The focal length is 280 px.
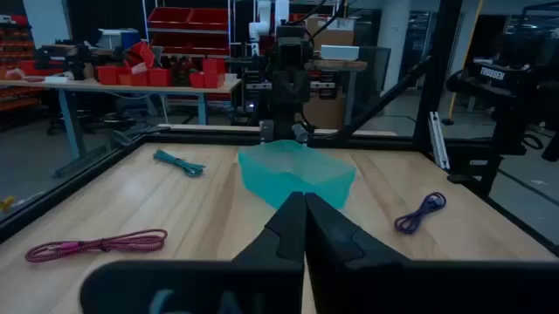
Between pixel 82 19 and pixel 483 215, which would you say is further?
pixel 82 19

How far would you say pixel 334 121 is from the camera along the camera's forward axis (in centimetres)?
226.3

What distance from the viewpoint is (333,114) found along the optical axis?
7.361 ft

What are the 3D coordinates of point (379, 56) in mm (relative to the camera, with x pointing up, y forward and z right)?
(1046, 2852, 994)

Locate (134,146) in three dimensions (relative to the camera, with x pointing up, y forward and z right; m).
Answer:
(0.030, 0.688, -0.358)

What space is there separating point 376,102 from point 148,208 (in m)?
0.576

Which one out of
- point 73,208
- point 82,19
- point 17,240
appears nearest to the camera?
point 17,240

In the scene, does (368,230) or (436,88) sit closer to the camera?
(368,230)

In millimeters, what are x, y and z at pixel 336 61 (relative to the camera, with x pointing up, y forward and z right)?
(819, 2359, 462)

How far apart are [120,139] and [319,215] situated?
0.714 metres

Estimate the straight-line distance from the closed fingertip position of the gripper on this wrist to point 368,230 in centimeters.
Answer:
33.9

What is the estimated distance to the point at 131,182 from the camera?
0.527 meters

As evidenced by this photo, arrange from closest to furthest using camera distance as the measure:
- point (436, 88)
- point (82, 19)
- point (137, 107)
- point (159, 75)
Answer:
point (436, 88) < point (159, 75) < point (137, 107) < point (82, 19)

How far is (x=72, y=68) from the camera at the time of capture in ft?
7.927

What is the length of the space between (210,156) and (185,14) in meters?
4.508

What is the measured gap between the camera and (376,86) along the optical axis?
109.31 inches

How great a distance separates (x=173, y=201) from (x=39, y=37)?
5.217m

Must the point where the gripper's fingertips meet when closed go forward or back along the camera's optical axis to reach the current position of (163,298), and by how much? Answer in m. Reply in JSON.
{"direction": "back", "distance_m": 0.075}

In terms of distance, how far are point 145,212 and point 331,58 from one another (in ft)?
7.492

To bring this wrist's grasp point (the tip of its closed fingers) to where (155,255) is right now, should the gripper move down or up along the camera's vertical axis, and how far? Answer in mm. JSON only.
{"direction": "down", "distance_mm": 101}

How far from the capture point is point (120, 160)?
623 mm

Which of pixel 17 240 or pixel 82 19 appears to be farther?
pixel 82 19

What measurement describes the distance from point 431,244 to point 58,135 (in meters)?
4.318

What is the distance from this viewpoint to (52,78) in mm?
2391

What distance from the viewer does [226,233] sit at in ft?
1.298

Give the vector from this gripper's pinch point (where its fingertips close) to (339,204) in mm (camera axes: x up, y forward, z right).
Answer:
(-55, 352, 84)

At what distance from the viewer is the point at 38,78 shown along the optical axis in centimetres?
233.7
